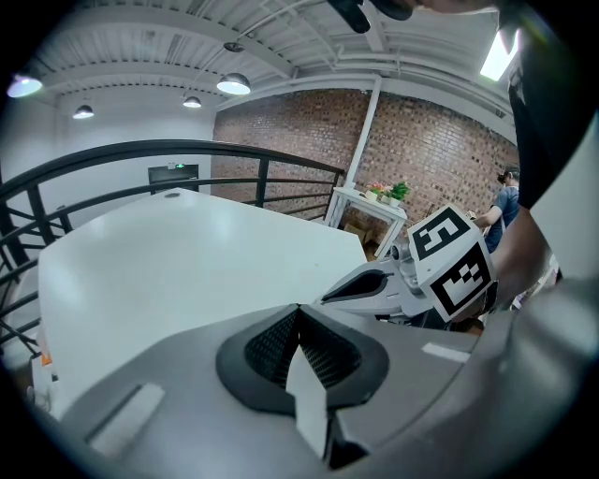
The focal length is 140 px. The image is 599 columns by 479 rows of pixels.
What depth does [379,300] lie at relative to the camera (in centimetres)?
12.9

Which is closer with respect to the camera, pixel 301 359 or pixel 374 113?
pixel 301 359

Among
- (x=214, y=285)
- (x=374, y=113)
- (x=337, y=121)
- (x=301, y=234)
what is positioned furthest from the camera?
(x=337, y=121)

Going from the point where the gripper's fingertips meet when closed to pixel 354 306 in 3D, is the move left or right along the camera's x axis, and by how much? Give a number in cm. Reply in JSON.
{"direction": "right", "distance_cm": 5.2}

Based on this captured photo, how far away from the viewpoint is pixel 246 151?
0.84m

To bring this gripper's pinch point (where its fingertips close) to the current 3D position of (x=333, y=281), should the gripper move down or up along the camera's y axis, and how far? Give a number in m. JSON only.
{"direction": "down", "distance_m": 0.034}

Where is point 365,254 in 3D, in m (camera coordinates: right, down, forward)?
(0.964, 0.257, 1.966)

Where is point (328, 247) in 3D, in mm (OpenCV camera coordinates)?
(78, 29, 374)

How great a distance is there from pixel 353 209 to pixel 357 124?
1416mm

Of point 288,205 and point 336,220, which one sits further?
point 288,205

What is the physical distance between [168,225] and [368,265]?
1.471 ft

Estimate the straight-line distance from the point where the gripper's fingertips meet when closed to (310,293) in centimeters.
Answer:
12.7

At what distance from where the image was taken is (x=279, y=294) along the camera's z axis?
0.21 m

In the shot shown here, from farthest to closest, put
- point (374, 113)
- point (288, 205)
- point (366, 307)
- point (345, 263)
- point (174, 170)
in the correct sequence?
point (174, 170) > point (288, 205) > point (374, 113) > point (345, 263) > point (366, 307)

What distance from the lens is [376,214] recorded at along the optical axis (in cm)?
142.8

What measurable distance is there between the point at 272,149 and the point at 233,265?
11.485 ft

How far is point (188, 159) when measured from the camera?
4.20 meters

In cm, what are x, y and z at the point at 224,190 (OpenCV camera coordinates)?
(-287.8, -176.2, 487.6)

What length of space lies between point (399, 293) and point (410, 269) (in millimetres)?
26

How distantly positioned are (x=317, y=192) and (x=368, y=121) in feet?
4.87

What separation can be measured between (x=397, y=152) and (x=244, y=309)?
2483mm

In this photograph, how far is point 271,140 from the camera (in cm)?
293.5

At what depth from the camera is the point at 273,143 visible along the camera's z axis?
2.93 m

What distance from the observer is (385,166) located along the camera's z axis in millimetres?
1817

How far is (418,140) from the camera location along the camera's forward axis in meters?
1.41

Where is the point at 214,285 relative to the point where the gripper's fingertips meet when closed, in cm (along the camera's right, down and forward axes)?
(-14.1, 2.4, 8.6)
